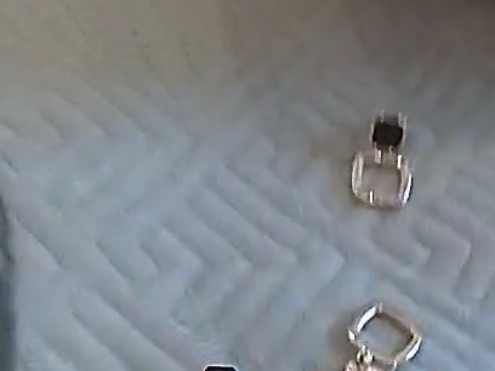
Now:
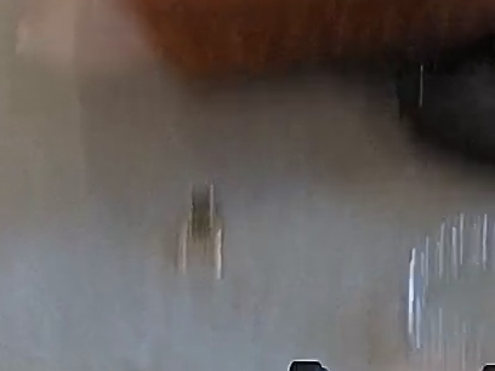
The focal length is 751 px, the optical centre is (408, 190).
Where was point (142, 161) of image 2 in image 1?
[297, 39]
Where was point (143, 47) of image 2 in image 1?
out of view
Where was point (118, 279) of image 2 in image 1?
[276, 199]
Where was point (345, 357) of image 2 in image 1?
out of view
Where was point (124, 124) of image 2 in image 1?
out of view
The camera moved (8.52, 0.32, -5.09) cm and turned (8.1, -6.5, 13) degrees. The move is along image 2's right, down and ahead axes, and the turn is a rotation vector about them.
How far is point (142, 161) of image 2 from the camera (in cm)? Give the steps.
In image 1: (297, 39)
Lens distortion: too large to triangulate
Depth by eye ≈ 26.5 cm
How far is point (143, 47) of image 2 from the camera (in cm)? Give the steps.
In image 1: out of view, so can't triangulate
Depth by eye ≈ 31.7 cm
